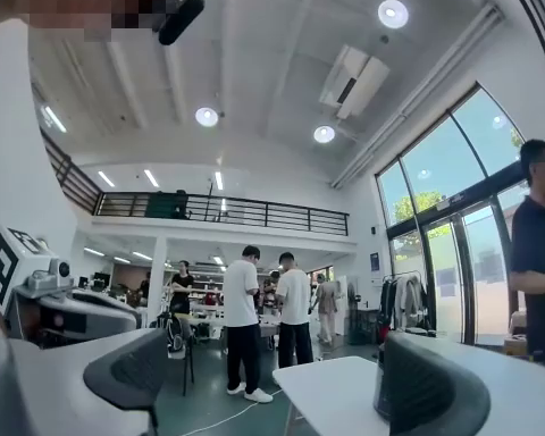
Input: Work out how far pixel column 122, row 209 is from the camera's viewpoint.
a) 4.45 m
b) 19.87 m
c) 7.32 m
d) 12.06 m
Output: a
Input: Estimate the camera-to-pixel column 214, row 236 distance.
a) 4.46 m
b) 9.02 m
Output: a
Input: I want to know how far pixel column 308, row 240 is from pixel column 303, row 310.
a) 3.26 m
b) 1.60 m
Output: a
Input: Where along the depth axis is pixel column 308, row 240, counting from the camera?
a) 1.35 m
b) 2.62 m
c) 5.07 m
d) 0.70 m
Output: c
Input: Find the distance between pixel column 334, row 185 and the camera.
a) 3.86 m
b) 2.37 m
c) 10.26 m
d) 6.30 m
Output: d
